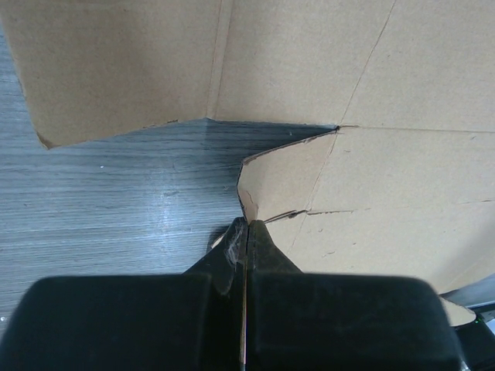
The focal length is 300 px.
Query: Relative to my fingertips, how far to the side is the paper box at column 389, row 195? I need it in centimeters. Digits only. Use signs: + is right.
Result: 9.5
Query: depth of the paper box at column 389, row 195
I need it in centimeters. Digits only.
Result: 19.7
